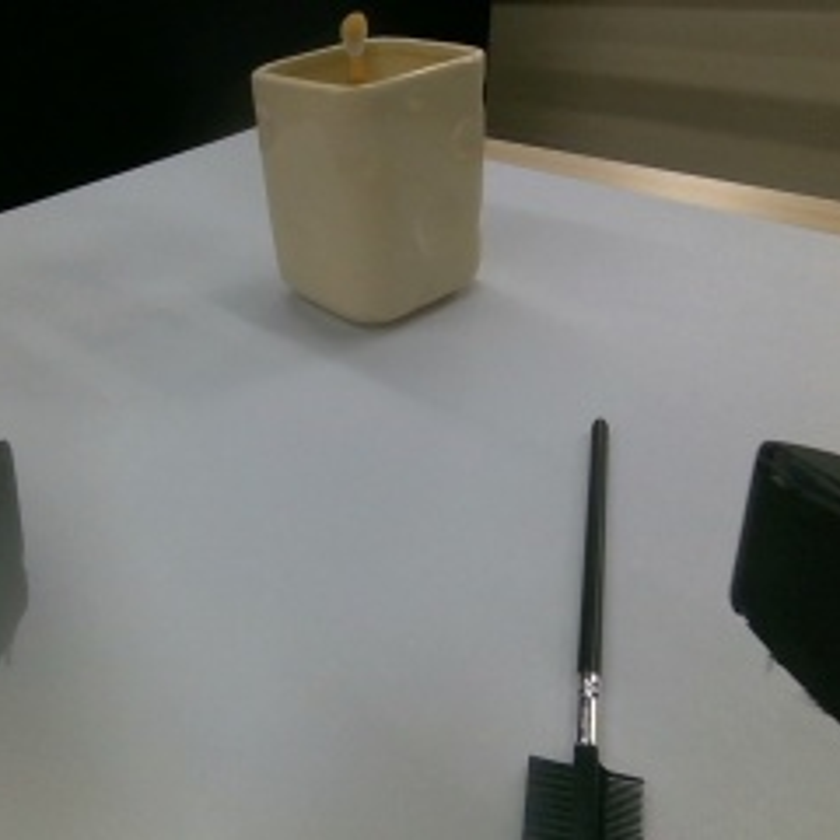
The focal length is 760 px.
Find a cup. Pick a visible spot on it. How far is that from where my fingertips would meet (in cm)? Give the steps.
Where the fingertips would meet: at (370, 462), depth: about 11.2 cm
Cup: at (369, 148), depth: about 30.4 cm
Forward = object depth - fingertip depth = 30.4 - 11.2 = 19.2 cm
Right of the fingertips: about 1.5 cm
Down from the fingertips: about -11.4 cm
Total distance = sqrt(forward^2 + right^2 + down^2) = sqrt(19.2^2 + 1.5^2 + (-11.4)^2) = 22.4 cm
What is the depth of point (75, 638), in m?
0.228
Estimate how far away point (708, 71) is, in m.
1.310
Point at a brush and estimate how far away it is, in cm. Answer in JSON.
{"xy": [582, 792], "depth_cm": 17.0}
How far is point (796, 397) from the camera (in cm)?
28.1
